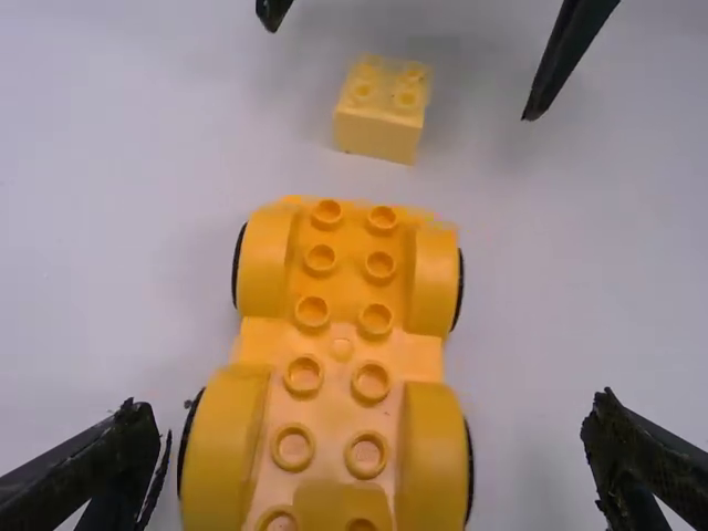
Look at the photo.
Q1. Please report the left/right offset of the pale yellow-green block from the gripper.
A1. Right: 0.5 cm

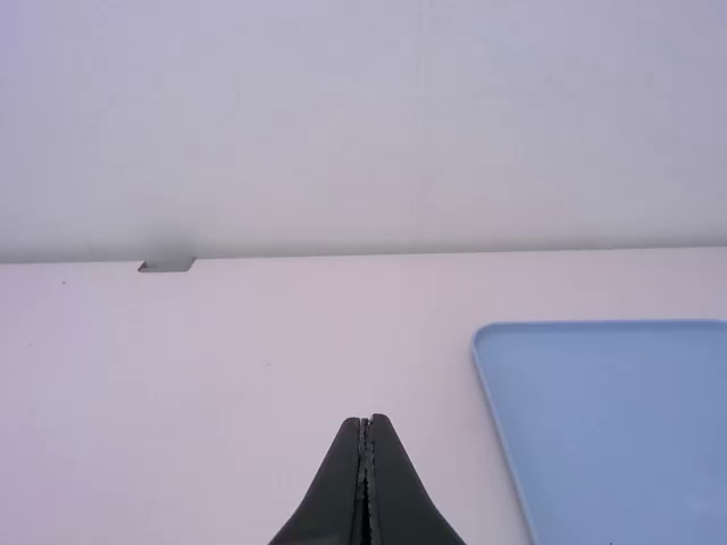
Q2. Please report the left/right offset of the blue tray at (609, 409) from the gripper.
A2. Right: 19.2 cm

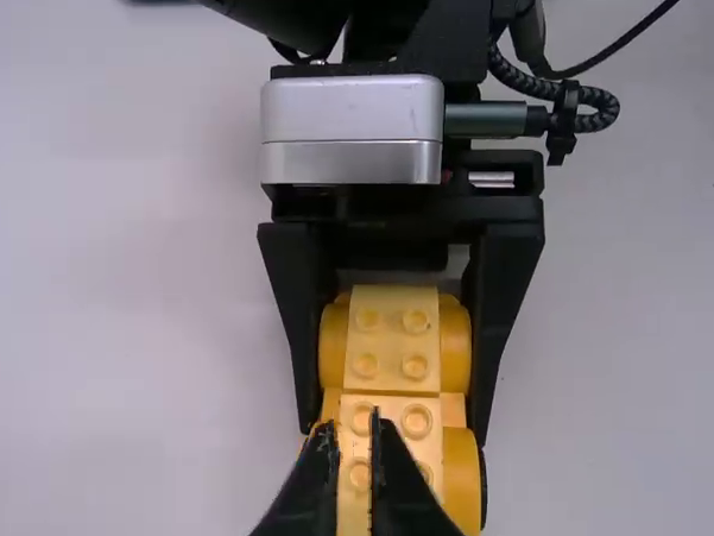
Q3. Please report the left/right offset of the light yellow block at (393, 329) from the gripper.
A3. Right: 1.6 cm

